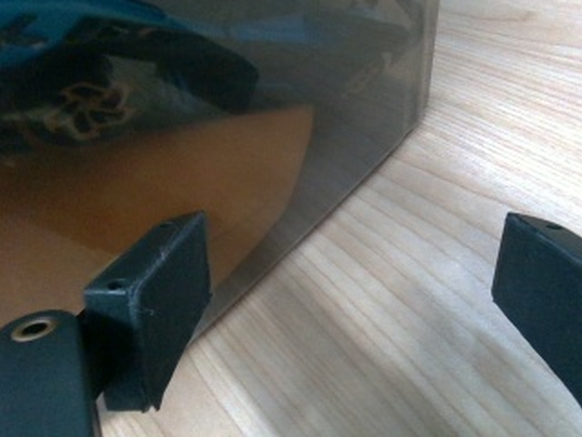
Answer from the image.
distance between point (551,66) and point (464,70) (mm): 35
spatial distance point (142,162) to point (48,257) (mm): 26
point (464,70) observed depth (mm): 177
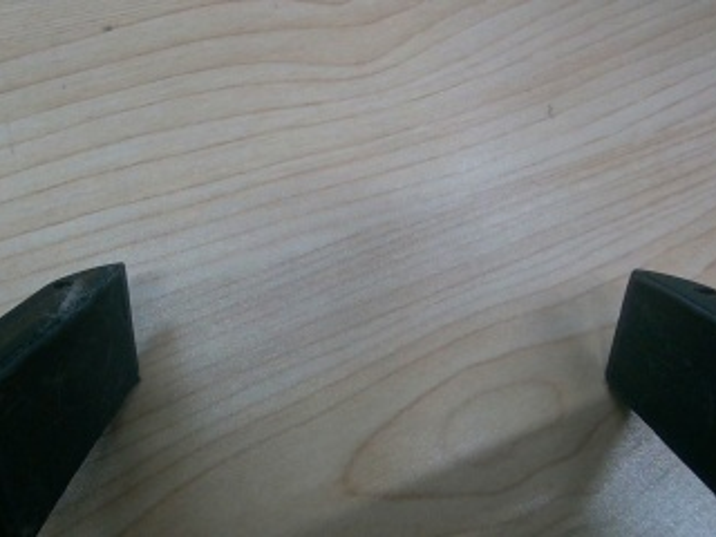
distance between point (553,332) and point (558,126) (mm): 56
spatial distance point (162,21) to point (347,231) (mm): 86
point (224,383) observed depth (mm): 94
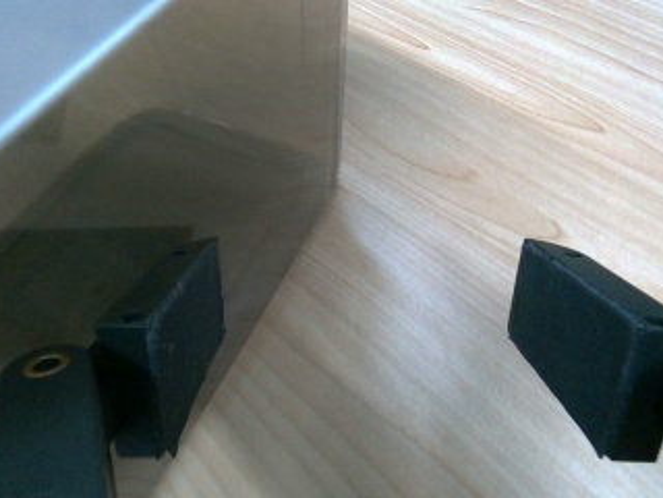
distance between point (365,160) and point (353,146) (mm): 11
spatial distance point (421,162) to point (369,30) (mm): 106
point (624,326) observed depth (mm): 70
